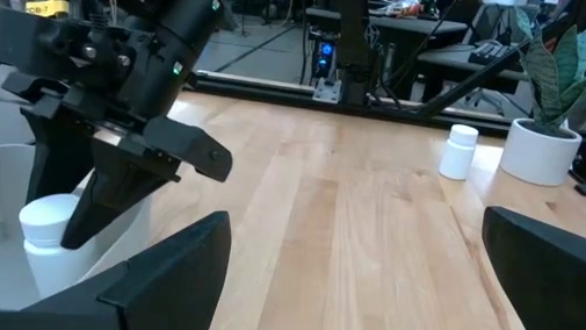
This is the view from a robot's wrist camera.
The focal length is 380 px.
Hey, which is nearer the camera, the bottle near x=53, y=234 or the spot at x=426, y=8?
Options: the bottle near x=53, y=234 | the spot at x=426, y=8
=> the bottle near x=53, y=234
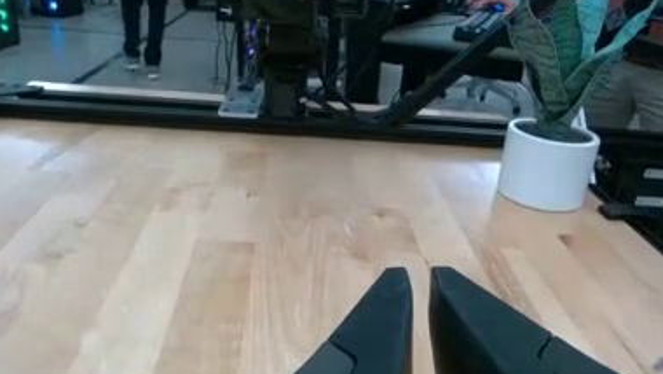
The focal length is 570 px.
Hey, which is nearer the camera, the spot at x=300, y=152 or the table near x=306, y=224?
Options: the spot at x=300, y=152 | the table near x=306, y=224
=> the table near x=306, y=224
